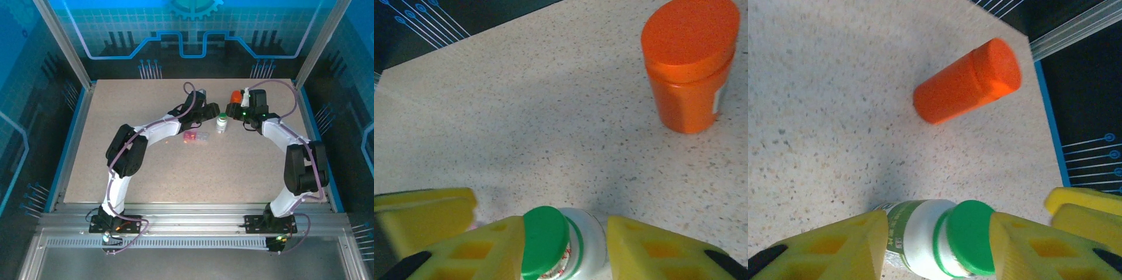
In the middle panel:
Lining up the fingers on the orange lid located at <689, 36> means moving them 7.0 cm right and 7.0 cm up.
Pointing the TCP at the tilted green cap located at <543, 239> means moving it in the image down.
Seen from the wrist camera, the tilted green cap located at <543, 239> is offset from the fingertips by 1.1 cm left.
